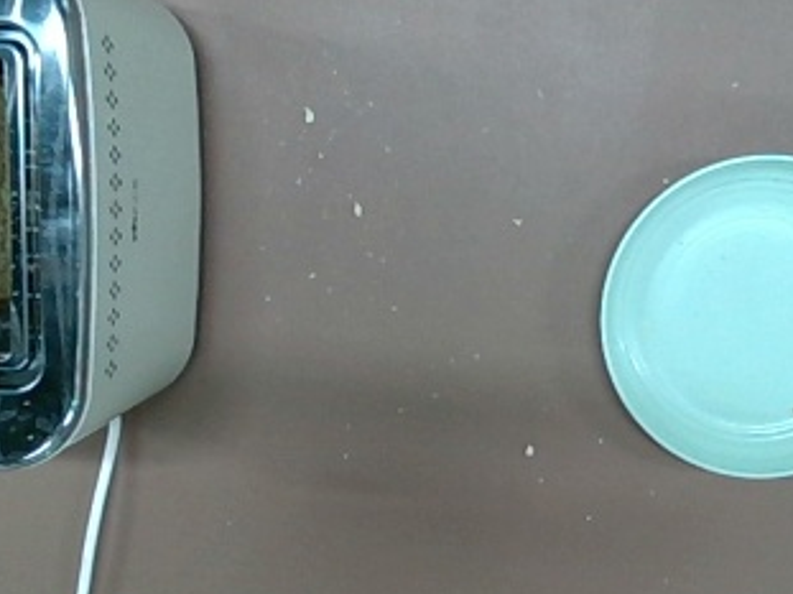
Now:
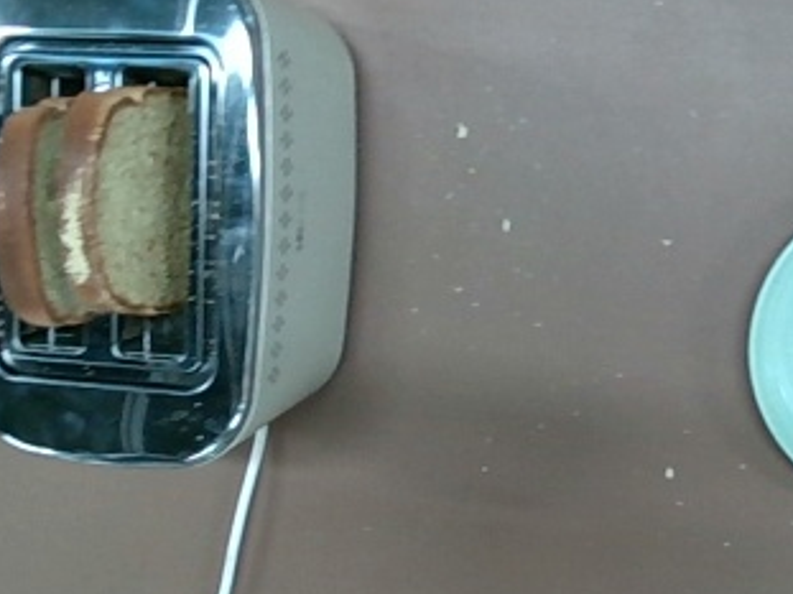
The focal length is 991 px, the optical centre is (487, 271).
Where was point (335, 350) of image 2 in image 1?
[185, 342]
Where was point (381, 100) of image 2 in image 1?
[225, 85]
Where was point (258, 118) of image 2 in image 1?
[79, 105]
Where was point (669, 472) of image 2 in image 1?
[529, 450]
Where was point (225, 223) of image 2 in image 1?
[48, 214]
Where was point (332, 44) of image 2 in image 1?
[170, 28]
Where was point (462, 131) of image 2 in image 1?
[309, 115]
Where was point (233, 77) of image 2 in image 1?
[49, 63]
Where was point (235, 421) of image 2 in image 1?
[69, 419]
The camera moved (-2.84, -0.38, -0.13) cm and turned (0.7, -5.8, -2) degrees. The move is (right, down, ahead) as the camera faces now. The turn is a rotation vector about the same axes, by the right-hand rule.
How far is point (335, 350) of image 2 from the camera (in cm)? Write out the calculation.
Match in image 1: (185, 342)
Lens distortion: small
With the camera's turn undone = (185, 342) rotated by (-0.7, 5.8, 2) degrees = (289, 344)
Parallax in x = 289 - 335 = -46 px
Pixels from centre = 289 - 487 = -198 px
Depth = (focal length * move right - pixels from centre * move ahead) / parallax = (991 * (-2.84) - (-198) * (-0.13)) / (-46) = (-2814.44 - 25.74) / (-46) = -2840.18 / (-46) = 61.7 cm
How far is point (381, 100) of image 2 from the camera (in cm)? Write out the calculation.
Match in image 1: (225, 85)
Lens distortion: small
With the camera's turn undone = (225, 85) rotated by (-0.7, 5.8, 2) degrees = (337, 94)
Parallax in x = 337 - 381 = -44 px
Pixels from centre = 337 - 487 = -150 px
Depth = (focal length * move right - pixels from centre * move ahead) / parallax = (991 * (-2.84) - (-150) * (-0.13)) / (-44) = (-2814.44 - 19.5) / (-44) = -2833.94 / (-44) = 64.4 cm
